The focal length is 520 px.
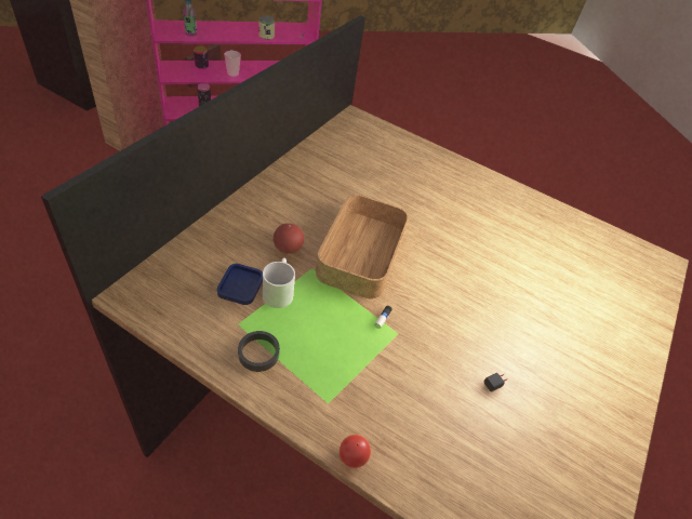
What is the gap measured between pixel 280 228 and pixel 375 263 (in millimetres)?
271

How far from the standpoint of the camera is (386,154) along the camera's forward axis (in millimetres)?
1752

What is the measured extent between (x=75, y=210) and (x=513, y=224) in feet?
3.894

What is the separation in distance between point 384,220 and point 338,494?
3.434ft

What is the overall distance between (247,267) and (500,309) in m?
0.662

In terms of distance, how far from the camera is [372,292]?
130.8 cm

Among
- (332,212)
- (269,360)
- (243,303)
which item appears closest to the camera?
(269,360)

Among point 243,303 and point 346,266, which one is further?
point 346,266

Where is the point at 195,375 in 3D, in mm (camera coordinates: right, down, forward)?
(-328, 253, 1137)

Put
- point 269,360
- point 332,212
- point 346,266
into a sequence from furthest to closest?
point 332,212 → point 346,266 → point 269,360

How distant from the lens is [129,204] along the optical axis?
46.14 inches

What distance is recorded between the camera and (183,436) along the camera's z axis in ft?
6.430

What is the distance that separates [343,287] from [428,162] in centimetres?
64.6

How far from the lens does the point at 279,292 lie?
1225 millimetres

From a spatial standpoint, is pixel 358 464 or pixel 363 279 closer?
pixel 358 464

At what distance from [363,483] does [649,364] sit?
795 mm

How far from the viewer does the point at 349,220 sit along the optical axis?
4.948 ft

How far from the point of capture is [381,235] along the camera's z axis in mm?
1483

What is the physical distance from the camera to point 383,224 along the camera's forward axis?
151.4 cm

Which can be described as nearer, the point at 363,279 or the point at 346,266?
the point at 363,279

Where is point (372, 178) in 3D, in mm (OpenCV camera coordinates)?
(84, -255, 1654)

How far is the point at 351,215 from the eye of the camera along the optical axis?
1.522m

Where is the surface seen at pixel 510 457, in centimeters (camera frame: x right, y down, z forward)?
(34.5, 41.5, 109.2)
